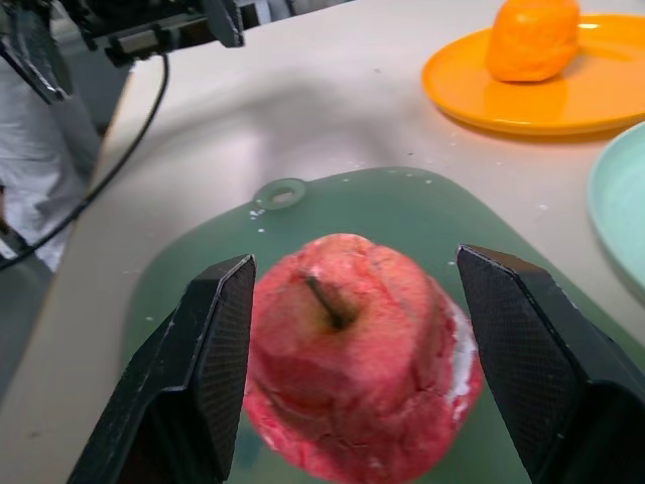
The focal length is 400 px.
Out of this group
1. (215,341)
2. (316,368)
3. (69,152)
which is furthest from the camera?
(69,152)

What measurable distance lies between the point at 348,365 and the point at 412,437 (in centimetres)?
2.6

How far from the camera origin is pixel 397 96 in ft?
1.22

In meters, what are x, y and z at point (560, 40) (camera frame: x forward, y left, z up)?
(0.286, -0.178, 0.146)

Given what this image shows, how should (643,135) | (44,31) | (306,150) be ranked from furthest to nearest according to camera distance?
(306,150) → (643,135) → (44,31)

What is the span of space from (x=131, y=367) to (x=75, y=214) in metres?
0.30

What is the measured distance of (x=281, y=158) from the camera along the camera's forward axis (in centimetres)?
32.1

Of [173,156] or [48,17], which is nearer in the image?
[48,17]

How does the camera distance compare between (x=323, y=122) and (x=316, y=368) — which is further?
(x=323, y=122)

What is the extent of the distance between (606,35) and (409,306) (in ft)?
1.21

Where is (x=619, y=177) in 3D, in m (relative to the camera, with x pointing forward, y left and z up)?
(0.223, -0.172, 0.036)

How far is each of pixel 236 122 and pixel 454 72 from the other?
8.18 inches

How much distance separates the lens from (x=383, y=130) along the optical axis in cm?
32.8

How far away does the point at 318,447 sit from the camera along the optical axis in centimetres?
10.5

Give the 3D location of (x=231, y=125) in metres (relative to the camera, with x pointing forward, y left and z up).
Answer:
(0.385, 0.083, 0.112)

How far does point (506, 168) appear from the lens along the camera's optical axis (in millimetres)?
256

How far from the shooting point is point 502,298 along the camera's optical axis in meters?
0.08

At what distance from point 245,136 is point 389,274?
0.922 feet

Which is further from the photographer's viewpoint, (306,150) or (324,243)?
(306,150)

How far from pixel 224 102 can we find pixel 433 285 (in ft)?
1.21

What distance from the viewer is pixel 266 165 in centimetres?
31.7

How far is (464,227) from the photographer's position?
0.22 meters

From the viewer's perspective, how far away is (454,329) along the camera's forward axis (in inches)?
4.84
